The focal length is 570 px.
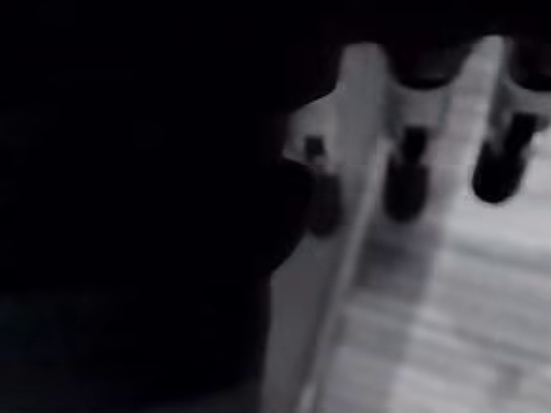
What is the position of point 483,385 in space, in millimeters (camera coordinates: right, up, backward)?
(207, -178, -539)

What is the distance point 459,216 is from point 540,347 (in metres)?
0.16

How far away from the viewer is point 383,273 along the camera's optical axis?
610 mm

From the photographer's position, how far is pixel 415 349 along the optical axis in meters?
0.58

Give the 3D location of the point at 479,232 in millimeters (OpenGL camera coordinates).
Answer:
(210, -25, -572)

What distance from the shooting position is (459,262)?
1.889 ft

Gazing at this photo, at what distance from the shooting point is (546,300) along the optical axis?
530mm

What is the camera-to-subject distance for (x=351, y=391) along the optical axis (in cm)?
60.0

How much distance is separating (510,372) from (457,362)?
53mm

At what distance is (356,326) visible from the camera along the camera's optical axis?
612mm

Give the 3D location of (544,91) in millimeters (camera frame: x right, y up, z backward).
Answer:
(68, 29, -143)

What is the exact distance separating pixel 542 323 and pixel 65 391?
1.813 feet

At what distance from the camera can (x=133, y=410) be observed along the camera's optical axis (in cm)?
6.1

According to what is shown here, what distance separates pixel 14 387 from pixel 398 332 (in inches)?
22.15

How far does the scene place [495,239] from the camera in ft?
1.85

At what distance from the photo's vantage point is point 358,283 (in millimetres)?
620
